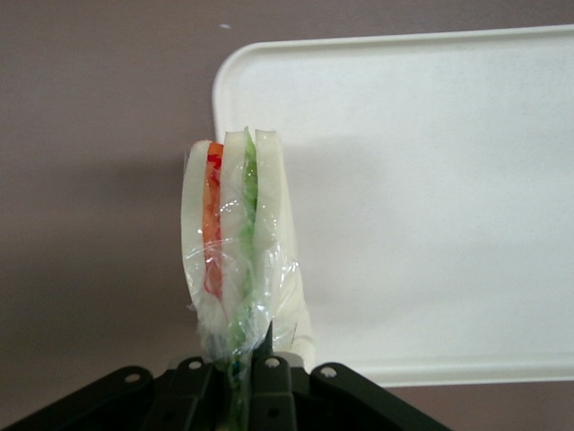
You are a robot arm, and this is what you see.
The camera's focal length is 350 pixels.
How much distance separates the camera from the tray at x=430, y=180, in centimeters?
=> 25.4 centimeters.
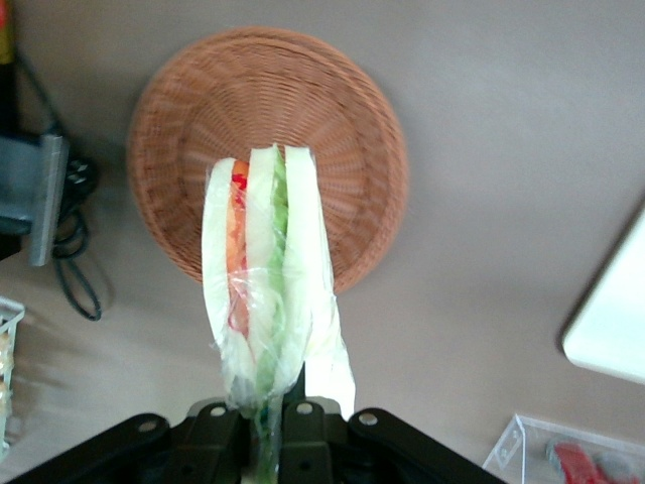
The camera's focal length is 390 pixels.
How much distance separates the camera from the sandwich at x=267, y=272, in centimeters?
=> 12.5 centimeters.
